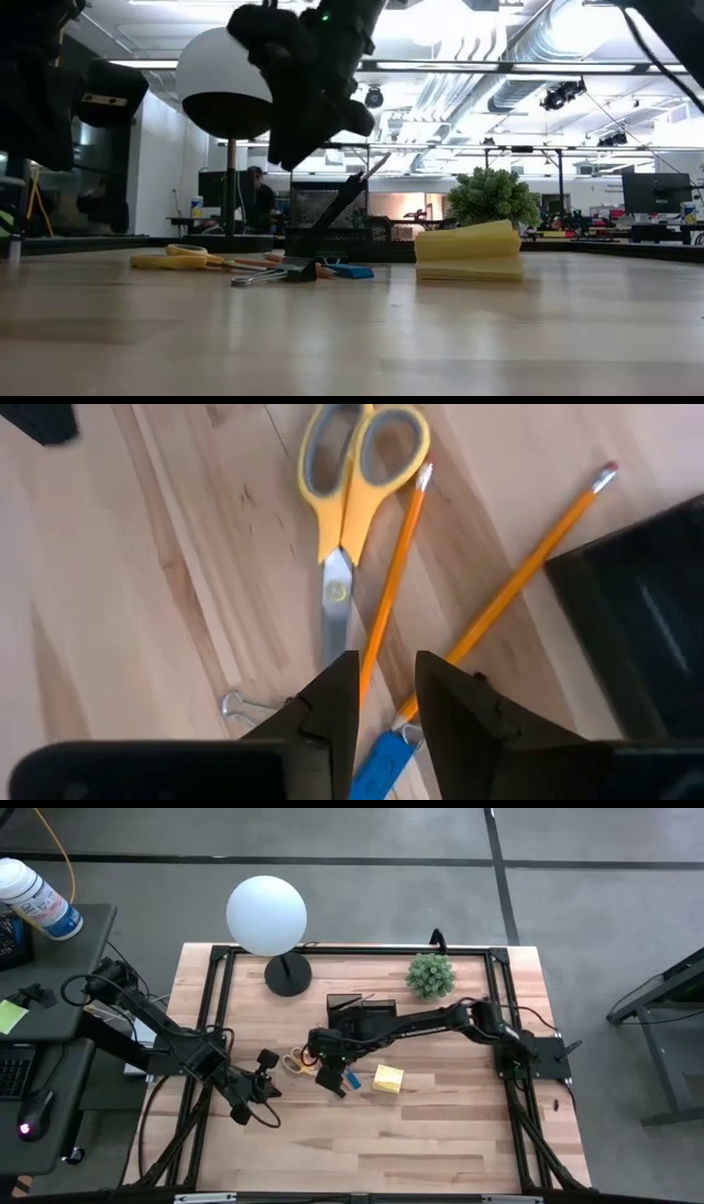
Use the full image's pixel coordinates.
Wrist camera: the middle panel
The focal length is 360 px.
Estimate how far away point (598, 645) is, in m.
0.177
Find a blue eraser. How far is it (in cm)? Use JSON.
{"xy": [383, 761], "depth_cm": 18.5}
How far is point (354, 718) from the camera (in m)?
0.087
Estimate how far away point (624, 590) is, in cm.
16.8
